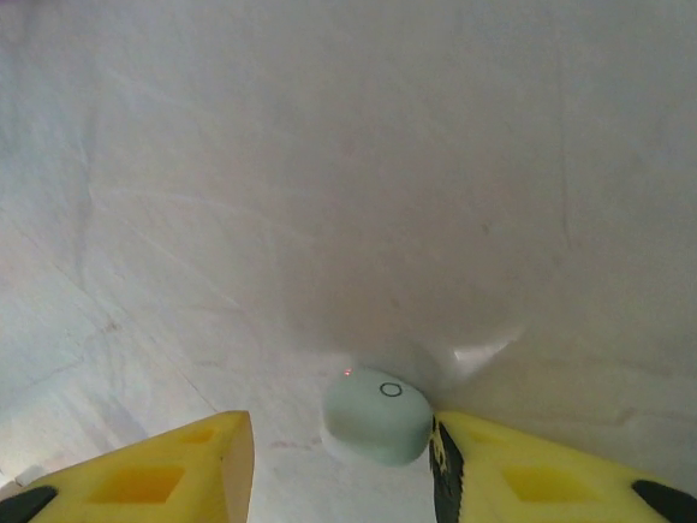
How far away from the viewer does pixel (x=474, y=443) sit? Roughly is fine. 8cm
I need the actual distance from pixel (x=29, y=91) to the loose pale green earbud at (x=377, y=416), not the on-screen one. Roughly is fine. 12cm
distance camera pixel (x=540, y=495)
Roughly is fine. 7cm
